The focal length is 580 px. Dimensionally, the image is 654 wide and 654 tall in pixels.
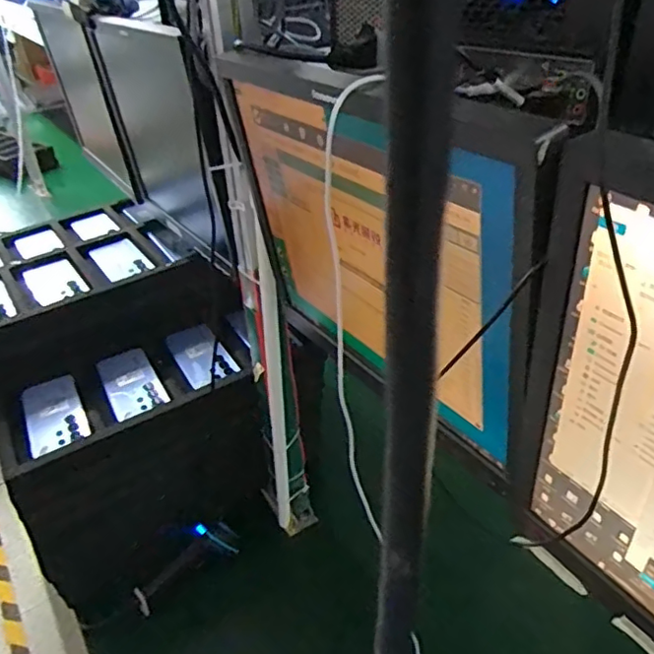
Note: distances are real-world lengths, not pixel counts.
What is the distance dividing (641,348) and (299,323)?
0.579 m

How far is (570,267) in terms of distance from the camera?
322mm

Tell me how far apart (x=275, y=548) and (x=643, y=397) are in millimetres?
774

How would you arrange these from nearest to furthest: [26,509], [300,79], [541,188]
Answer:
[541,188]
[300,79]
[26,509]

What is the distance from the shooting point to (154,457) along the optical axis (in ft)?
2.757

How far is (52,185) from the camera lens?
263.8 centimetres

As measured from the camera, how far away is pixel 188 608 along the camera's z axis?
2.920 feet

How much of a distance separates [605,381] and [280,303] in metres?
0.492

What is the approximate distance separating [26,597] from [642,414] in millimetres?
1791

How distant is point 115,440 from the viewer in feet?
2.639

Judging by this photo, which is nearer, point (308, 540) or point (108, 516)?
point (108, 516)

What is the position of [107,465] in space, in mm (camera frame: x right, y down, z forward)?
(-304, 192, 804)

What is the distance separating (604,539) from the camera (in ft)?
1.286

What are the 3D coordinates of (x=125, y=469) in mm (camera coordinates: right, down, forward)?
(-285, 202, 821)

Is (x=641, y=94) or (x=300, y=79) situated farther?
(x=300, y=79)

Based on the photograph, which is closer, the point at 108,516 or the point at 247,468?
the point at 108,516

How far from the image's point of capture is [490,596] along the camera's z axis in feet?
2.588

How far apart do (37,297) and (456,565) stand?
2.765 feet

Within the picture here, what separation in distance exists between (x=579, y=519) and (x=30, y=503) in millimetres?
672

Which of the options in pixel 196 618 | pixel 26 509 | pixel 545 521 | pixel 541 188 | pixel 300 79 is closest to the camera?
pixel 541 188

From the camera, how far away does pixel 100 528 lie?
0.814 metres

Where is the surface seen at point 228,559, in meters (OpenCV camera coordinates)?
(-0.159, 0.374, 0.930)

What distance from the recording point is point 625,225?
11.04 inches
